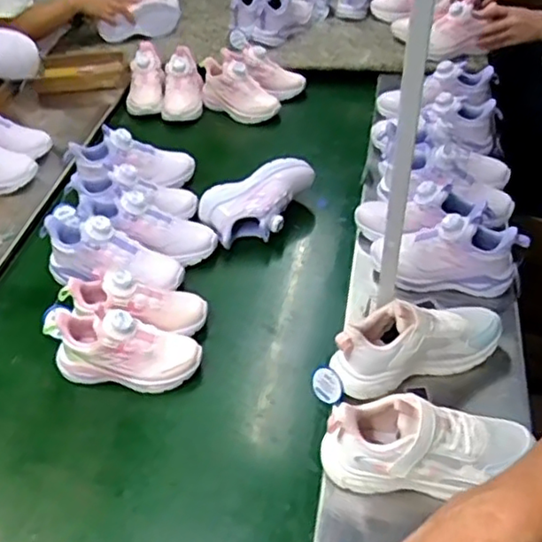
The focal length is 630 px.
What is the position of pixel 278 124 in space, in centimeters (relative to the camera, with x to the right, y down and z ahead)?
(1.7, -33.9, 147.9)

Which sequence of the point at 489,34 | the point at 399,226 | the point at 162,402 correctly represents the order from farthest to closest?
the point at 489,34, the point at 162,402, the point at 399,226

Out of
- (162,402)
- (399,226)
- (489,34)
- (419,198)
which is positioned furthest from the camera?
(489,34)

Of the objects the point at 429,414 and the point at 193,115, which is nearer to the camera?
the point at 429,414

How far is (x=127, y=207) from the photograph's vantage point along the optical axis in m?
1.01

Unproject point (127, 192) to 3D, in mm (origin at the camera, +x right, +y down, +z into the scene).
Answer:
(-229, -125, 1014)

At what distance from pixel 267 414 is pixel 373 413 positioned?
17.6 cm

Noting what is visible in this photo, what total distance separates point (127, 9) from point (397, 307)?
1238 millimetres

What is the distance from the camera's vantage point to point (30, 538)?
2.369ft

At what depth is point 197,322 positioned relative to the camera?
0.92m

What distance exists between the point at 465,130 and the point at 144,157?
0.58 m

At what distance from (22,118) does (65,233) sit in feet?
2.37

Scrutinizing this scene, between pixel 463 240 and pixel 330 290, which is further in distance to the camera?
pixel 330 290

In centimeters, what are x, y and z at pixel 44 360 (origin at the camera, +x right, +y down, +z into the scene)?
(-32.8, 13.0, 91.1)

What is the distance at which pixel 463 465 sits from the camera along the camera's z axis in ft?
2.21

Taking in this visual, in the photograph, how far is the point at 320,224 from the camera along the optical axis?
1118 mm

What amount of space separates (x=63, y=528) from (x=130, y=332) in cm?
25.0

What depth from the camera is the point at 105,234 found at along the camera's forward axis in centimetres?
96.7

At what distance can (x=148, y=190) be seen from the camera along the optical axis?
109.7cm

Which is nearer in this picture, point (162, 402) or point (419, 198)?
point (162, 402)

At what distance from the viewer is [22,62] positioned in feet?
4.18

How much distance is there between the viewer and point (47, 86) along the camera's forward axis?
5.023 ft

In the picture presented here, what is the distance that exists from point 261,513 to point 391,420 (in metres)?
0.19
